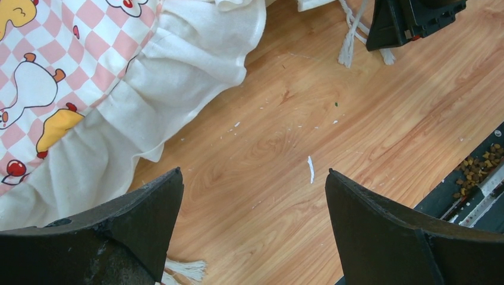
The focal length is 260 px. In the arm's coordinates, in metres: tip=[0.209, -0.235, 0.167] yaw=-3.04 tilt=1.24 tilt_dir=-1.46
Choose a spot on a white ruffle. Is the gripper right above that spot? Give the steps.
White ruffle: pixel (186, 67)
Spot straight below the gripper: (254, 206)
Gap right in the image ≈ -0.061 m
Gap up in the image ≈ 0.104 m
Image right, in the arm's axes = (cos(yaw), sin(yaw)) = (cos(-3.04), sin(-3.04)) = (-0.995, -0.101)
Image up, in the arm's axes = (-sin(yaw), cos(yaw)) = (0.101, -0.995)
Move = gap right · image right + gap up · image up = -0.061 · (-0.995, -0.101) + 0.104 · (0.101, -0.995) = (0.071, -0.097) m
New position = tip + move = (0.209, -0.235) + (0.071, -0.097) = (0.280, -0.332) m
Length of the move = √(0.071² + (-0.097)²) = 0.120 m
Lined up (within 0.02 m)? 0.120 ≥ 0.02, so no
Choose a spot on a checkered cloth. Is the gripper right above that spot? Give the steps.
Checkered cloth: pixel (84, 35)
Spot straight below the gripper: (254, 206)
Gap right in the image ≈ -0.128 m
Gap up in the image ≈ 0.106 m
Image right, in the arm's axes = (cos(yaw), sin(yaw)) = (cos(-3.04), sin(-3.04)) = (-0.995, -0.101)
Image up, in the arm's axes = (-sin(yaw), cos(yaw)) = (0.101, -0.995)
Move = gap right · image right + gap up · image up = -0.128 · (-0.995, -0.101) + 0.106 · (0.101, -0.995) = (0.138, -0.093) m
New position = tip + move = (0.209, -0.235) + (0.138, -0.093) = (0.347, -0.328) m
Length of the move = √(0.138² + (-0.093)²) = 0.166 m
Lined up (within 0.02 m)? 0.166 ≥ 0.02, so no
